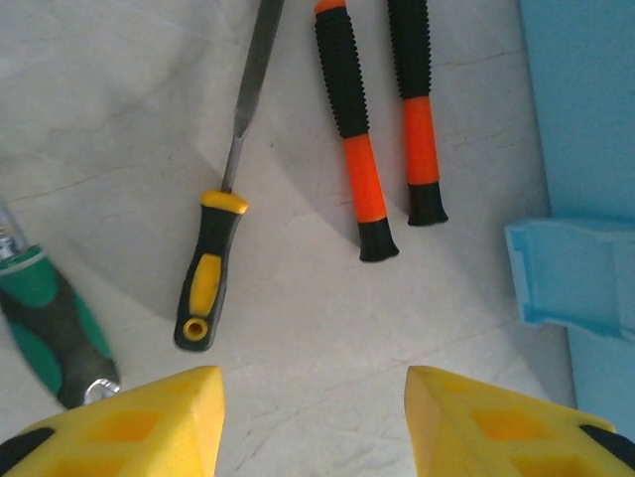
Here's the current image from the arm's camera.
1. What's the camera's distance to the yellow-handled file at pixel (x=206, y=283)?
5.5 in
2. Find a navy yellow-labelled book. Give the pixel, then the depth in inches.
Navy yellow-labelled book not found
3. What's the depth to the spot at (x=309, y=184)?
6.0 in
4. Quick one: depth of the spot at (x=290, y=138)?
5.8 in
